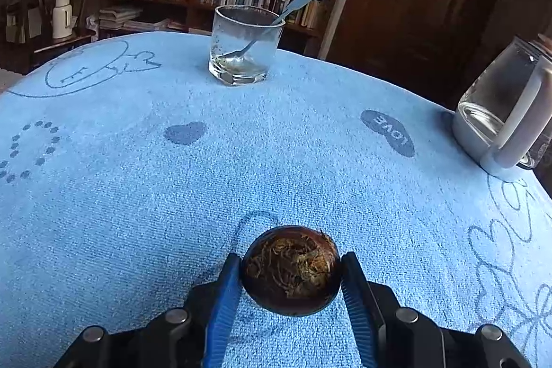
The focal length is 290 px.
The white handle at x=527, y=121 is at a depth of 230 mm.
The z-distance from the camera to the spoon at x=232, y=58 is 284 mm.
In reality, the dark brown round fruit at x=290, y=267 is 39 mm wide.
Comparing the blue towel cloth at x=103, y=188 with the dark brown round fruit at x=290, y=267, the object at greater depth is the blue towel cloth.
